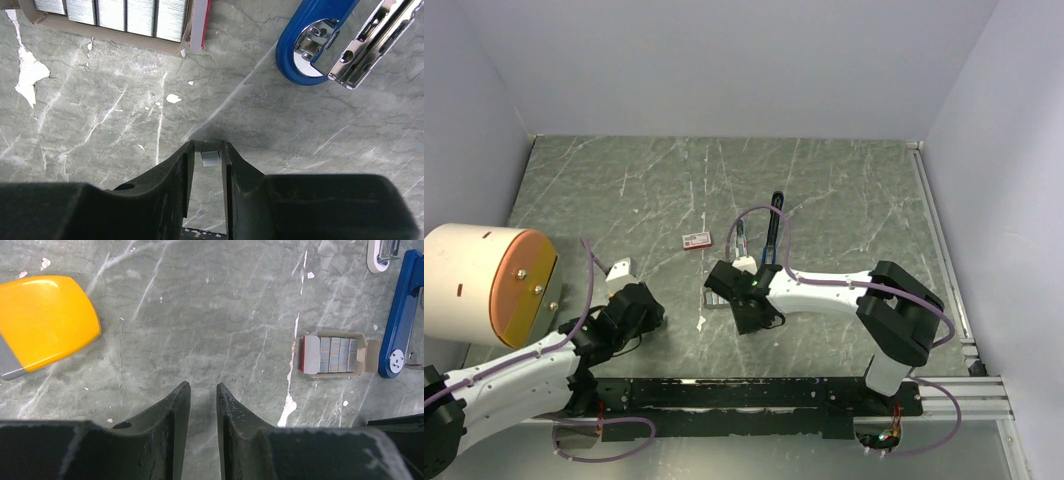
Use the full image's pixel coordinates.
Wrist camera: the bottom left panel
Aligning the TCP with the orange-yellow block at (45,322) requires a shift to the left.
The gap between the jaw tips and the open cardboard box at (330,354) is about 5.5 inches.
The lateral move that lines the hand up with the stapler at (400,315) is 8.8 inches to the right.
